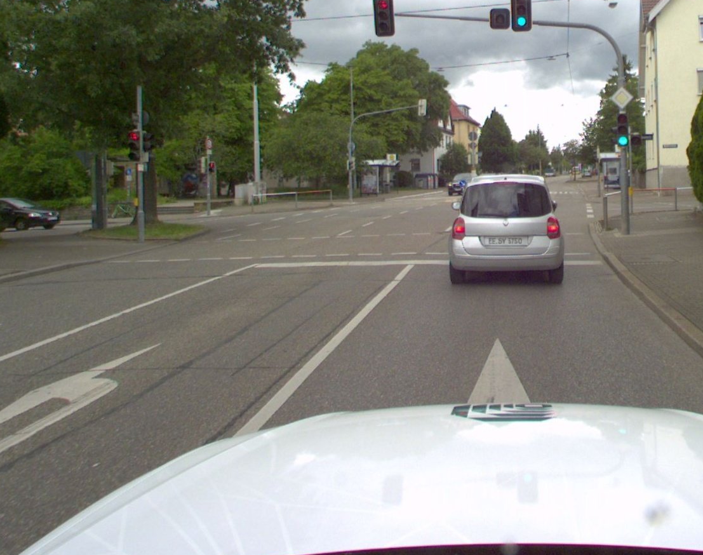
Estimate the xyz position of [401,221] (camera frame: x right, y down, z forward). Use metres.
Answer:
(1.76, -1.85, 21.18)

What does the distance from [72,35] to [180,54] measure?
8180 millimetres

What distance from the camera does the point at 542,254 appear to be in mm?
8000

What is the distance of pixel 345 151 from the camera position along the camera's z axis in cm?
4407

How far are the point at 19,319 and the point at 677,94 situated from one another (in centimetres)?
3114

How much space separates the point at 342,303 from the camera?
786cm

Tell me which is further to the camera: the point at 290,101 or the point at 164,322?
the point at 290,101

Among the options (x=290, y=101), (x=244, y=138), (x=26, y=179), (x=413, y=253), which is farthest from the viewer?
(x=290, y=101)

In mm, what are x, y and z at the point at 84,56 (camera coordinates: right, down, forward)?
(-8369, -7145, 21425)

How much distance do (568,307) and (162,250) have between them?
11665 mm

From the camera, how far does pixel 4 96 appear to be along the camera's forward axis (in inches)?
690

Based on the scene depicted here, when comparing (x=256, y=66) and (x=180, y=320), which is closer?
(x=180, y=320)

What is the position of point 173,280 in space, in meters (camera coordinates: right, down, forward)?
(-2.73, -0.04, 11.02)

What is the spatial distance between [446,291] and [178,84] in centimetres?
1598

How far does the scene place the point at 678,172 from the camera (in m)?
29.8

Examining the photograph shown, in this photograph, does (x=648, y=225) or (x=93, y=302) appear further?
(x=648, y=225)

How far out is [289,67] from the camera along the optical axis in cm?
2370

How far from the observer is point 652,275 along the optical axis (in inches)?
318

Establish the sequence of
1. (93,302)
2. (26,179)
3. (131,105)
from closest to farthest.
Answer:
(93,302) → (131,105) → (26,179)

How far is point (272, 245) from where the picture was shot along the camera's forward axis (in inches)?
636

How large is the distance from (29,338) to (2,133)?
16.8m

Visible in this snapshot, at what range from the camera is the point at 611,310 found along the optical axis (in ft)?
21.7

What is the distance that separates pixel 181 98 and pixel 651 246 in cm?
1565
